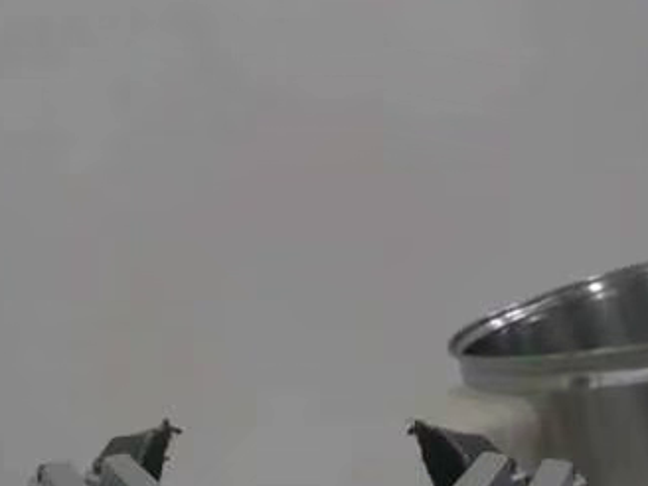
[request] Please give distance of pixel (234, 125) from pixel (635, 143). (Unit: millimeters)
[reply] Close to 429 millimeters.
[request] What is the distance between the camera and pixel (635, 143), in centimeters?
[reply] Somewhere near 73.5 centimeters.
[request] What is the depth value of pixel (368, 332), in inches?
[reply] 28.0 inches from the camera.
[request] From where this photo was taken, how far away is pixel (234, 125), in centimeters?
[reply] About 69.9 centimeters.
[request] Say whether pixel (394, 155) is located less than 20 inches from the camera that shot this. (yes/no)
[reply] No
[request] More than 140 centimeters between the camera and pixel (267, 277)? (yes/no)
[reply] No
